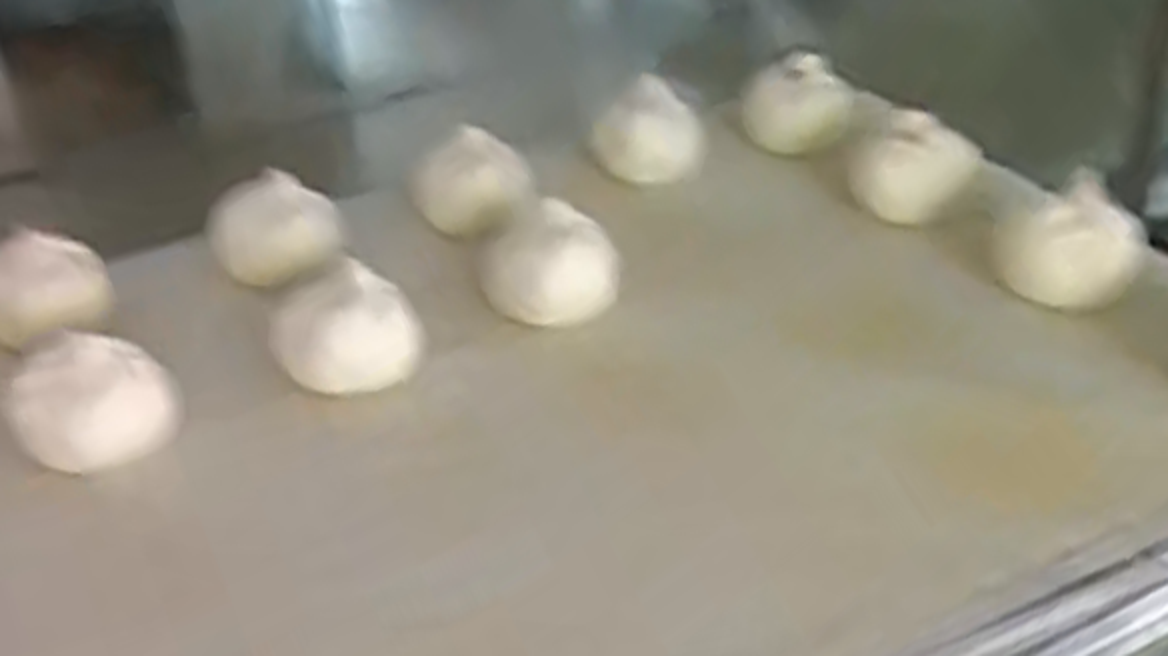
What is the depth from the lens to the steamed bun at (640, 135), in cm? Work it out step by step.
Edges: (617, 96), (694, 172)
Actual span across the view ≈ 6.0 cm
Span in pixels = √((694 − 617)² + (172 − 96)²) = 108 px
Focal length ≈ 1250 px
Distance from the camera = focal length × actual span ÷ span in pixels = 1250 × 6.0 ÷ 108 = 69.4 cm
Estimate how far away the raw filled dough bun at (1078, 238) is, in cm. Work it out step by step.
Edges: (1010, 289), (1130, 212)
Actual span across the view ≈ 6.2 cm
Span in pixels = √((1130 − 1010)² + (289 − 212)²) = 143 px
Distance from the camera = focal length × actual span ÷ span in pixels = 1250 × 6.2 ÷ 143 = 54.2 cm
